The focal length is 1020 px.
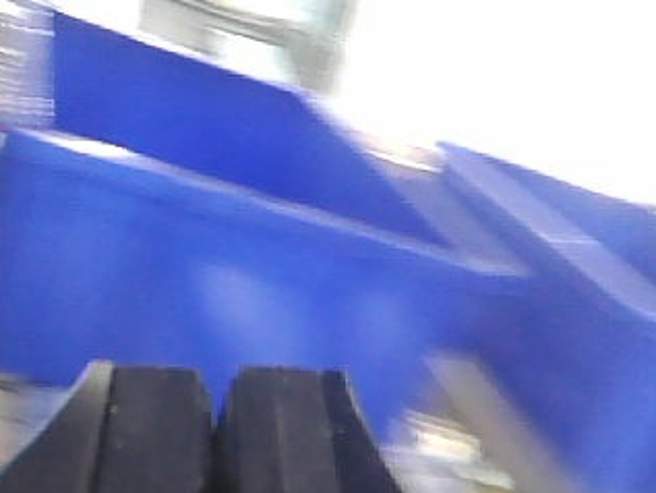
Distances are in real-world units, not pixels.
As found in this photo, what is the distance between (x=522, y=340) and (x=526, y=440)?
0.292 ft

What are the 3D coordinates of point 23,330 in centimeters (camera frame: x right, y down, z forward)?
(-19.1, 5.3, 63.1)

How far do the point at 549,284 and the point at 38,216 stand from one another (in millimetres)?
465

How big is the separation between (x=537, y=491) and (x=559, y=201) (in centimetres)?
44.7

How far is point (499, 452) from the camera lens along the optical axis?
2.907ft

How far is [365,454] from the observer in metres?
0.10

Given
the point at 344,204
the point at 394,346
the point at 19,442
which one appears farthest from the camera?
the point at 344,204

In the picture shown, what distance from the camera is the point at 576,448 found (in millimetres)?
839

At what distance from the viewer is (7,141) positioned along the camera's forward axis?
574mm

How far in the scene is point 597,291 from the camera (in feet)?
2.74

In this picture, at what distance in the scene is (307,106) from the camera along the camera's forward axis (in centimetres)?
110.1

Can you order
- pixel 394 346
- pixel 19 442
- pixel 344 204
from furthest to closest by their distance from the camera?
pixel 344 204
pixel 394 346
pixel 19 442

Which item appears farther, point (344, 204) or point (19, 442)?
point (344, 204)

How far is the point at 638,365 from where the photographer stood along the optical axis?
2.640 ft

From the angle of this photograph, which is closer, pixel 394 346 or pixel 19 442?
pixel 19 442

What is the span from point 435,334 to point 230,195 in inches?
7.28

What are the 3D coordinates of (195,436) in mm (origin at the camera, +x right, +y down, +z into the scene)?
(-13, 19, 104)

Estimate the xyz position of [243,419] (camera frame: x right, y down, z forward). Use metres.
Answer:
(-0.009, 0.018, 0.105)

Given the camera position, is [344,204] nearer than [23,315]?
No

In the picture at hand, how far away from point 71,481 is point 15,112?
1.798 ft

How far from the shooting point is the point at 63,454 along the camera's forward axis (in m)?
0.10

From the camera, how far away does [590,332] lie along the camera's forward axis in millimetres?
841

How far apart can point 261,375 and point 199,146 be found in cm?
107.2
